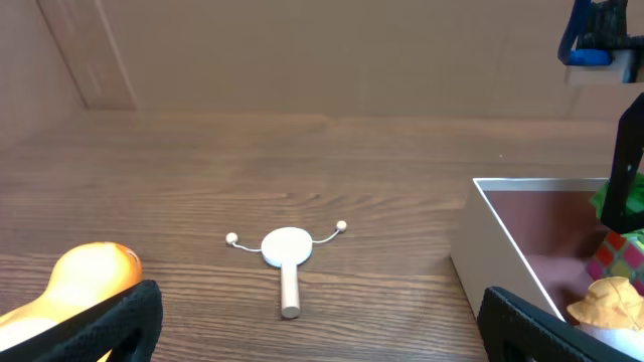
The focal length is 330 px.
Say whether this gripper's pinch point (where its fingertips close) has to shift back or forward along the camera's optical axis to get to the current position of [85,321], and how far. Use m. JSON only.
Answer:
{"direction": "back", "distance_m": 0.027}

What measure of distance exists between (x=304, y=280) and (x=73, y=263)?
0.584ft

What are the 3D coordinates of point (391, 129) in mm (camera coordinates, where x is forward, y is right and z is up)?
(554, 117, 90)

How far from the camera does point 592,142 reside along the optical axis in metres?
0.506

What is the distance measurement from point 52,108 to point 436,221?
687 mm

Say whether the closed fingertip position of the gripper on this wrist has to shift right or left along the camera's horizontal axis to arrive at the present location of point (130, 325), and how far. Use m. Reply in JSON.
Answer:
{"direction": "left", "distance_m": 0.047}

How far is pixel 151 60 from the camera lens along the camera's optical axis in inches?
23.05

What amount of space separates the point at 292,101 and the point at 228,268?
376 mm

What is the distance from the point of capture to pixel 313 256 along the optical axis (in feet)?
1.056

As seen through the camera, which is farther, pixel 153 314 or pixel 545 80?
pixel 545 80

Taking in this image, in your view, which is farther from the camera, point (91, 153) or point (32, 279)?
point (91, 153)

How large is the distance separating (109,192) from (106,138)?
0.589 feet

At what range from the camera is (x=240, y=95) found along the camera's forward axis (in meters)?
0.607

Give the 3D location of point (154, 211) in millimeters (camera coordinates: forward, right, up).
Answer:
(382, -198, -35)

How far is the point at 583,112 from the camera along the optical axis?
567 millimetres

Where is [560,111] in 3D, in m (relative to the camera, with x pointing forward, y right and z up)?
(0.569, 0.419, 0.125)

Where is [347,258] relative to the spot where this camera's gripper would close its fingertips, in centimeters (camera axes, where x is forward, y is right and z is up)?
(22.4, 2.5, -4.1)

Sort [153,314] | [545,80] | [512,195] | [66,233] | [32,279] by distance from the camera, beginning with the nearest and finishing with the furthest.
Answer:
1. [153,314]
2. [512,195]
3. [32,279]
4. [66,233]
5. [545,80]

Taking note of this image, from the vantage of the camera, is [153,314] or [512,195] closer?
[153,314]

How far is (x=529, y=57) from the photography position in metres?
0.526

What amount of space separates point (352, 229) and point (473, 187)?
134 mm

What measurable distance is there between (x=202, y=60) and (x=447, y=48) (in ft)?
1.373

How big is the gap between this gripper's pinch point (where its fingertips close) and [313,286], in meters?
0.206

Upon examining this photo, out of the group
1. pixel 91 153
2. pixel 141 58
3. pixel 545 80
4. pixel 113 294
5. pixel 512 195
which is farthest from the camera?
pixel 141 58

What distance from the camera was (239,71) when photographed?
58.3 centimetres

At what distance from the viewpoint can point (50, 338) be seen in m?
0.061

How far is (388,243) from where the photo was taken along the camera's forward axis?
33.5cm
